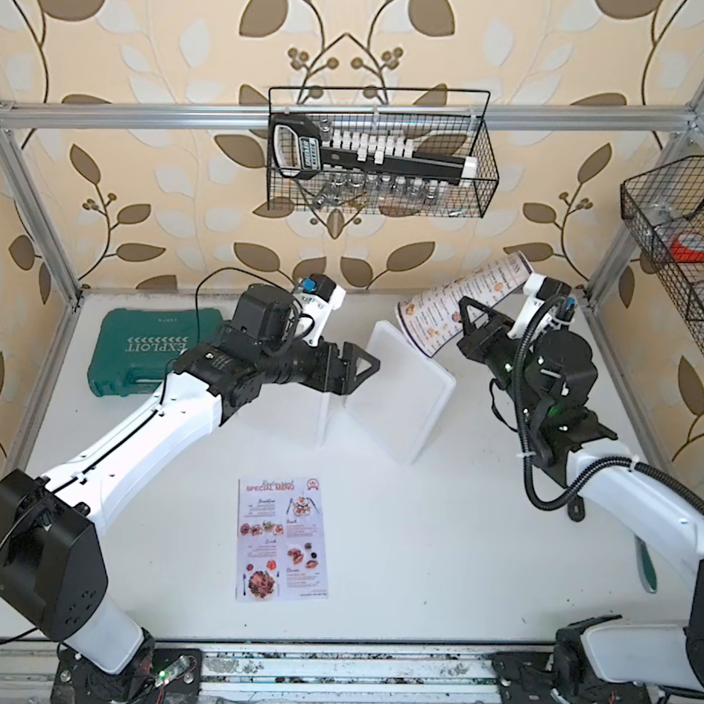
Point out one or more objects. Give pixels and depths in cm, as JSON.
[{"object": "pink special menu sheet", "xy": [280, 540], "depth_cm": 88.3}]
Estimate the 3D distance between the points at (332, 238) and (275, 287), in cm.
53.7
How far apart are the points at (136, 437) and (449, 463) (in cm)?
62.7
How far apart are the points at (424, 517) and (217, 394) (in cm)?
49.2
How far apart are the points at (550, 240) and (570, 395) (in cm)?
66.7
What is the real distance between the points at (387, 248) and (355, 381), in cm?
54.3
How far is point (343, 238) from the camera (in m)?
1.15
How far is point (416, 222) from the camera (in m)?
1.12
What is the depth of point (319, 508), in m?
0.91
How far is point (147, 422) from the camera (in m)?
0.52
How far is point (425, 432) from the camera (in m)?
0.89
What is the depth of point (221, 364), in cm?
58.9
